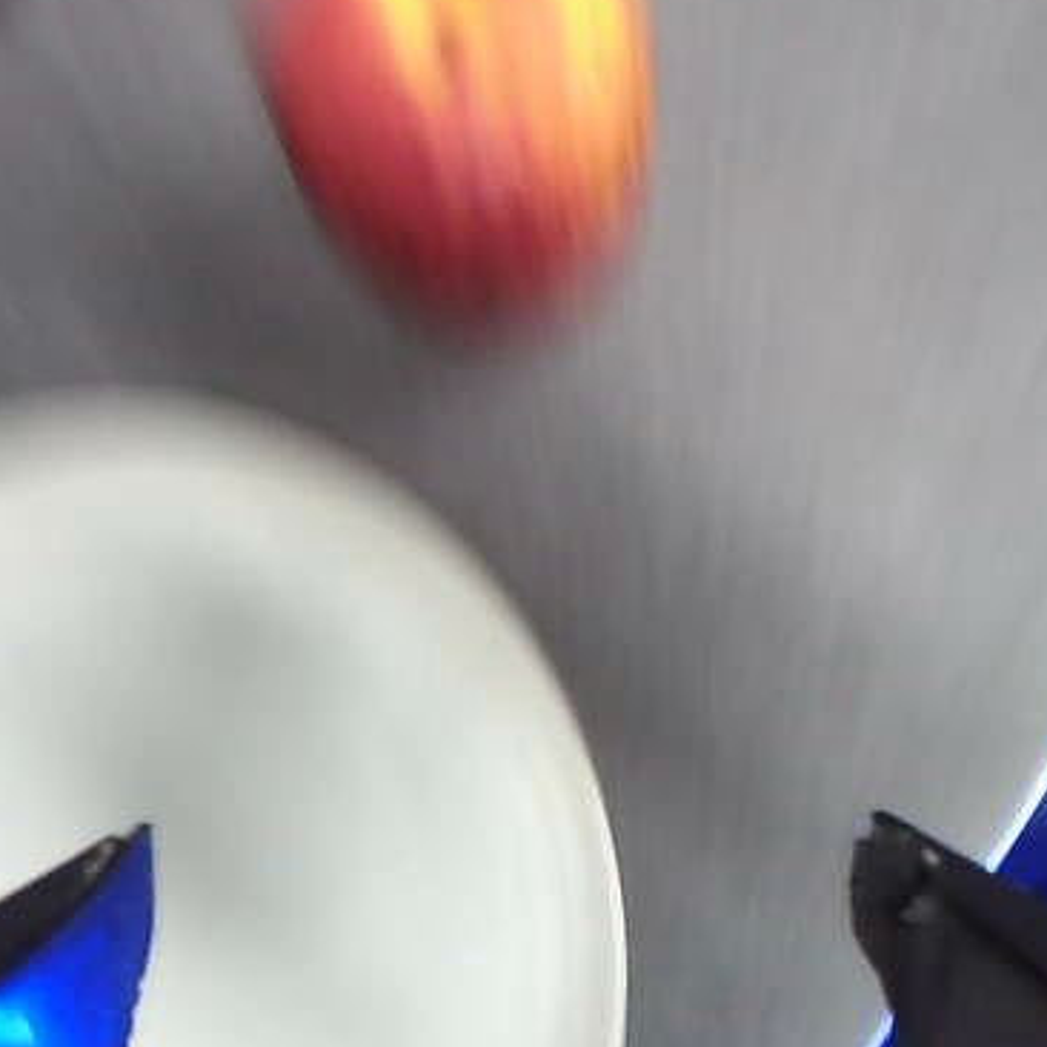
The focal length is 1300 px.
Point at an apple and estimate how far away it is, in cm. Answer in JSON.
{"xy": [450, 55], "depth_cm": 23.2}
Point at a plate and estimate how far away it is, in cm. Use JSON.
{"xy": [90, 613], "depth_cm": 28.3}
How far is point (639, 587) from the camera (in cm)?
26.6
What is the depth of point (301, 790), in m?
0.266
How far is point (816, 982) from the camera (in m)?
0.247
